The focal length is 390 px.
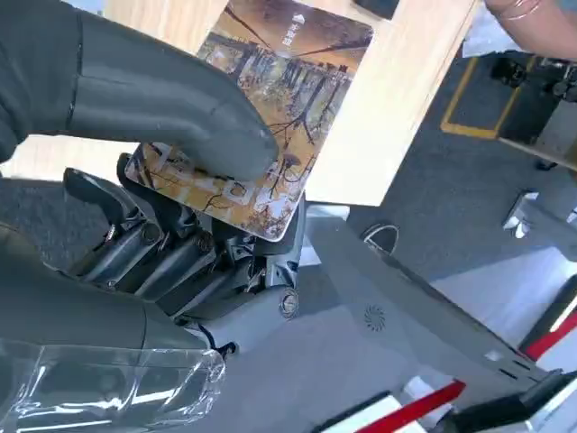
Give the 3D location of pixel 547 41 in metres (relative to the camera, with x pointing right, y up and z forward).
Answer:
(0.378, 0.257, 0.593)

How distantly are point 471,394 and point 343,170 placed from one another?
37.20 inches

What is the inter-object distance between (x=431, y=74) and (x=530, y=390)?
2.943 feet

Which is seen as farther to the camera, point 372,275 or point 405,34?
point 372,275

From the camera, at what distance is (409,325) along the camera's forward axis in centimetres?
128.7

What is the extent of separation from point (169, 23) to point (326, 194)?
278 millimetres

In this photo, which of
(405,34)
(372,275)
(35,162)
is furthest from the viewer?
(372,275)

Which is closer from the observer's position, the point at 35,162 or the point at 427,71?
the point at 35,162

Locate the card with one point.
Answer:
(291,82)

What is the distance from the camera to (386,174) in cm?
55.0

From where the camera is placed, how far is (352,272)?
4.702 feet

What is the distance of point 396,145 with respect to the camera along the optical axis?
1.740 ft

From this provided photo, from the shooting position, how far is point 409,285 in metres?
1.40

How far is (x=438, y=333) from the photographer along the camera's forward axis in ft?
4.01

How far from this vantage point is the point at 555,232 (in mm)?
2607

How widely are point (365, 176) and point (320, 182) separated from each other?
3.02 inches

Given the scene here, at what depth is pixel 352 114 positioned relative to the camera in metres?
0.45

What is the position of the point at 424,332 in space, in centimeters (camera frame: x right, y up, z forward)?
(42.3, -36.4, 124.5)
